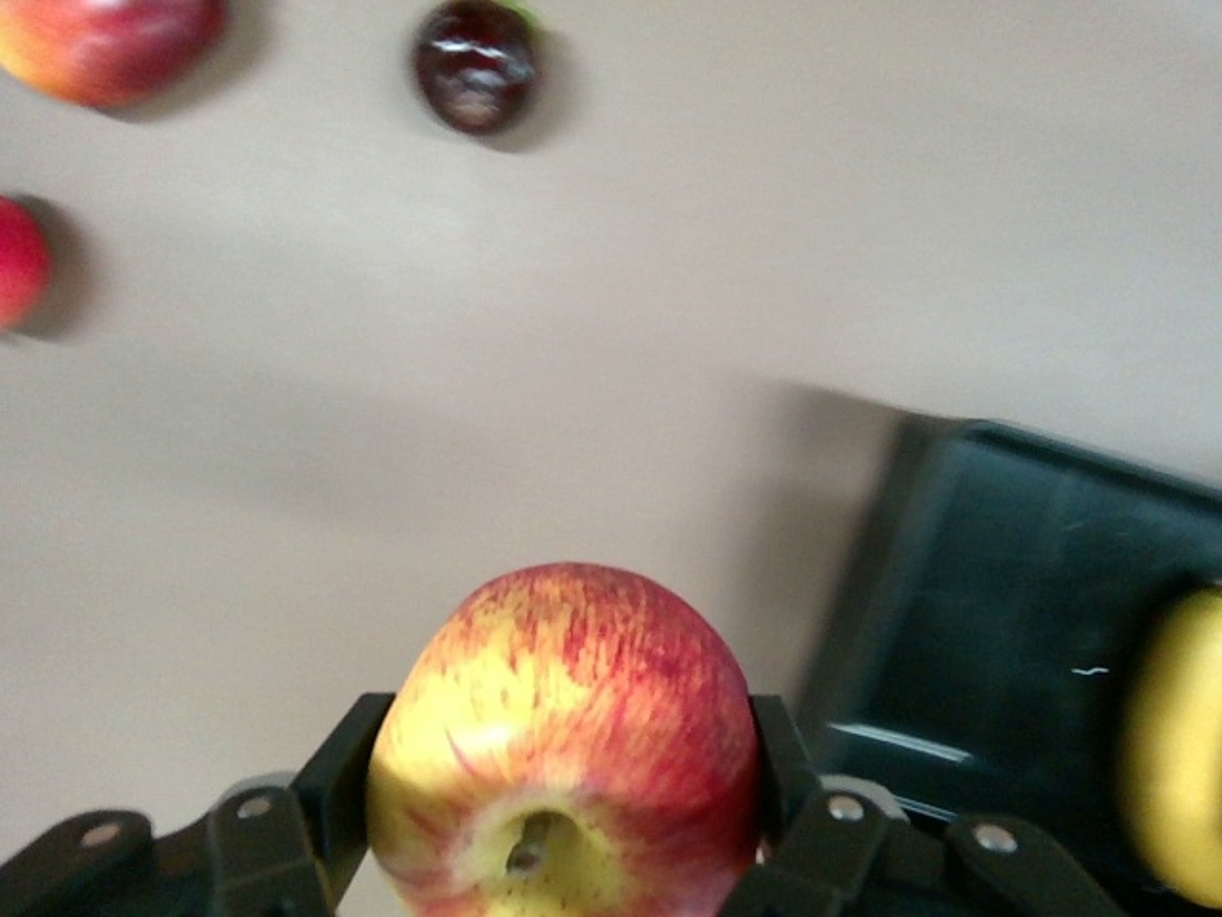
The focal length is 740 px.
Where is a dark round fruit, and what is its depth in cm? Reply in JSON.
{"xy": [472, 56], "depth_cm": 32.8}
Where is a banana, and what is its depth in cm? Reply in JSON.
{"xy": [1173, 711], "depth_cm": 37.5}
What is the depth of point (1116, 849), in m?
0.43
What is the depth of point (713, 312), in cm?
38.9
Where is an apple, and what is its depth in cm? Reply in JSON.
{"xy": [566, 755], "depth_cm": 11.1}
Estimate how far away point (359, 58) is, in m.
0.38
